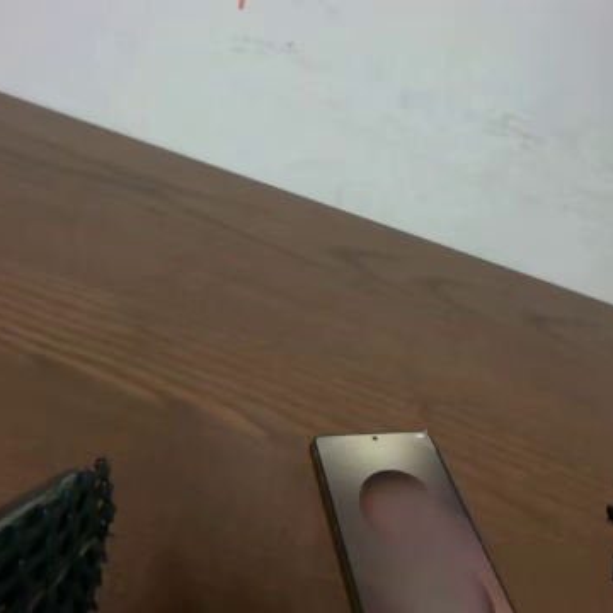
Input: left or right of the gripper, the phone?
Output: Right, as far as I can tell.
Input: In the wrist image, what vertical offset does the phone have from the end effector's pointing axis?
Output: Looks like 15.6 cm down.
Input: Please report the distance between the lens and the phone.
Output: Depth: 26.6 cm.
